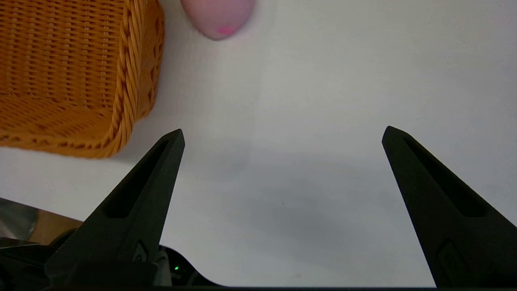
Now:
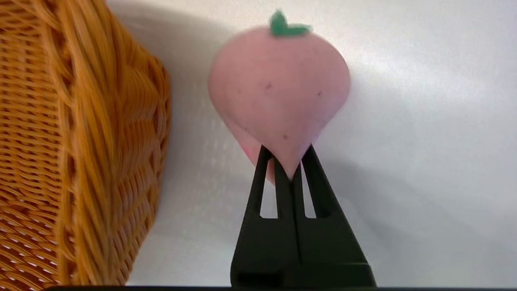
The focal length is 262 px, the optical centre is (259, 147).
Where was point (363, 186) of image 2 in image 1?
[271, 63]
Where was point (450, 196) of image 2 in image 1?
[319, 59]
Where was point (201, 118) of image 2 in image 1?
[169, 39]
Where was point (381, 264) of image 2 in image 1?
[290, 112]
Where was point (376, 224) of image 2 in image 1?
[282, 86]
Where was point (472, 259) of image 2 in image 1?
[338, 95]
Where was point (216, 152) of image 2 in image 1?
[180, 58]
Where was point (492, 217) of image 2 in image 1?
[342, 67]
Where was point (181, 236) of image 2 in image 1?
[160, 124]
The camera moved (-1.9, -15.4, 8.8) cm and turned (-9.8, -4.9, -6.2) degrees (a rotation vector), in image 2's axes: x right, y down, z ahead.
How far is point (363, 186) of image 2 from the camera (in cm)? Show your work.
In image 1: (271, 63)
Lens distortion: small
With the camera's turn undone = (271, 63) rotated by (9.8, 4.9, 6.2) degrees = (308, 12)
Shift in y = 12 - 186 = -174 px
Pixels from centre = 12 - 147 = -135 px
Depth = (focal length * move down - pixels from centre * move ahead) / shift = (262 * (-15.4) - (-135) * 8.8) / (-174) = (-4034.8 - (-1188)) / (-174) = -2846.8 / (-174) = 16.4 cm
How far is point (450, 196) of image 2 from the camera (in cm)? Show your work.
In image 1: (319, 59)
Lens distortion: small
With the camera's turn undone = (319, 59) rotated by (9.8, 4.9, 6.2) degrees = (362, 12)
Shift in y = 12 - 196 = -184 px
Pixels from centre = 12 - 147 = -135 px
Depth = (focal length * move down - pixels from centre * move ahead) / shift = (262 * (-15.4) - (-135) * 8.8) / (-184) = (-4034.8 - (-1188)) / (-184) = -2846.8 / (-184) = 15.5 cm
